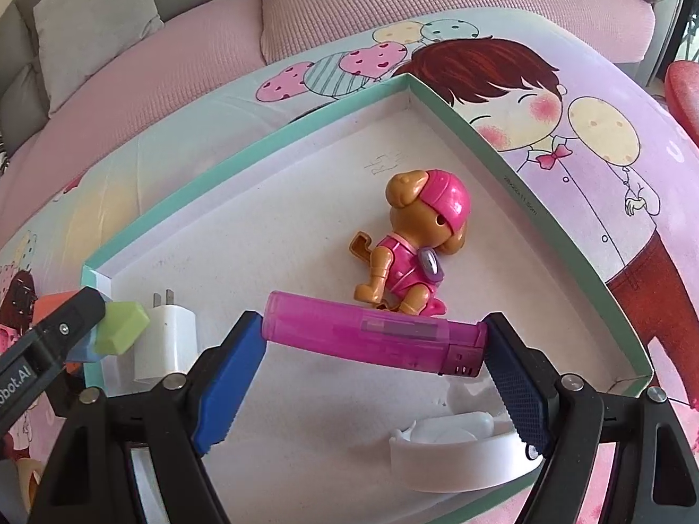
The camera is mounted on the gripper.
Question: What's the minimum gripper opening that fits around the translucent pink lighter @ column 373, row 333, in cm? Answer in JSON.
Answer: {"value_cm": 1.9}

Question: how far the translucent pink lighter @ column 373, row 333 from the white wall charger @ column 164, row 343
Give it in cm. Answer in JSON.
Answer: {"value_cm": 12.0}

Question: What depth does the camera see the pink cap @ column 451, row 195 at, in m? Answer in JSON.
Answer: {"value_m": 0.144}

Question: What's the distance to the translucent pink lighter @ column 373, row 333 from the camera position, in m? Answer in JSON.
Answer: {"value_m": 0.104}

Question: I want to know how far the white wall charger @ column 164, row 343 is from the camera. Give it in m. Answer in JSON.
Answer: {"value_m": 0.142}

